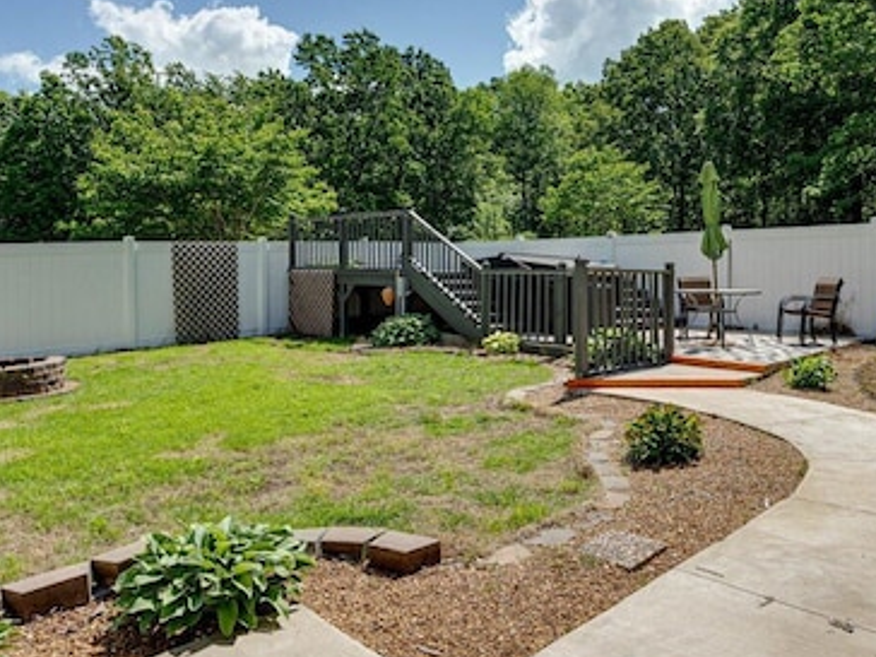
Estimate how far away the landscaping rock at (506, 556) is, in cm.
304.5
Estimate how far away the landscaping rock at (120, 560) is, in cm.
274.0
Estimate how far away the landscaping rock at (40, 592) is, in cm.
258.0
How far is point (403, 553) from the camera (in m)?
2.928
